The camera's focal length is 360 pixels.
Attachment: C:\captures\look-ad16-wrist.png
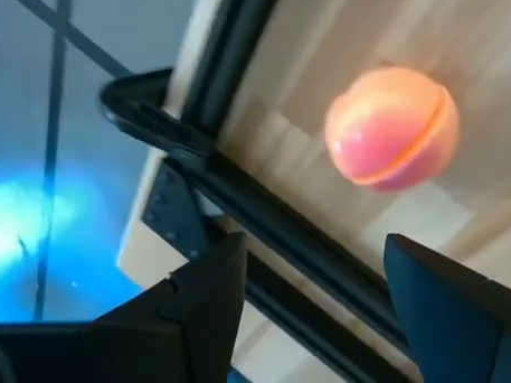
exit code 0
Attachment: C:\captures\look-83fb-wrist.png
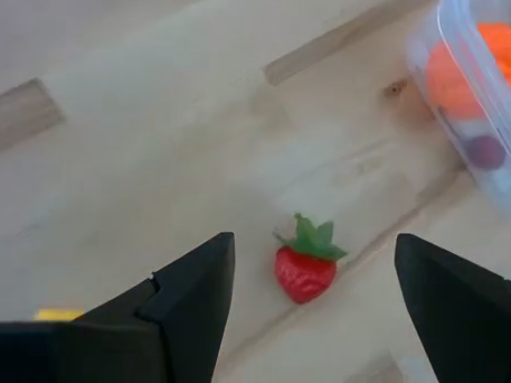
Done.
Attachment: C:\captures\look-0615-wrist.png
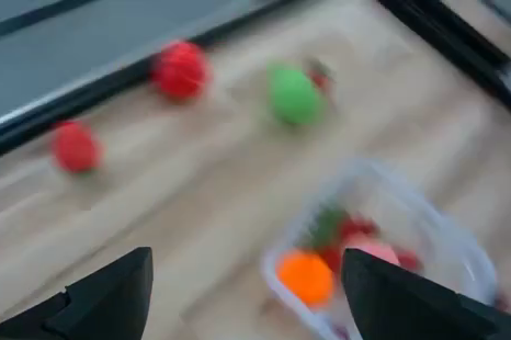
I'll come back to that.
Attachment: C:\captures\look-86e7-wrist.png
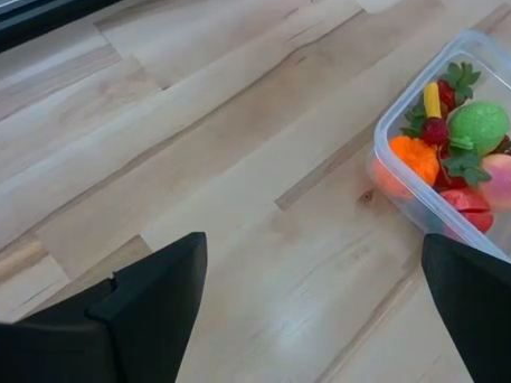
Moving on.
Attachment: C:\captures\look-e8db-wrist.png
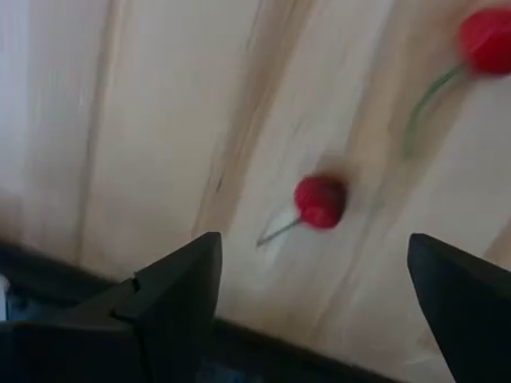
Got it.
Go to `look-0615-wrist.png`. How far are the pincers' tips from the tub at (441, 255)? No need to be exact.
Approximately 38 cm
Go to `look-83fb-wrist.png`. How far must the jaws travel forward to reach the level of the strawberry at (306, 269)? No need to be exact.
Approximately 5 cm
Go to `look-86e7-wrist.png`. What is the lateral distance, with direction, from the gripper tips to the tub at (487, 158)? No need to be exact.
16 cm to the right
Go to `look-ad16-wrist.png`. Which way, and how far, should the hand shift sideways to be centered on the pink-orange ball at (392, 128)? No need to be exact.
4 cm to the right
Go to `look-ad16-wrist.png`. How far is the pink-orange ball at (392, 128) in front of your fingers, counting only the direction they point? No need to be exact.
Approximately 6 cm
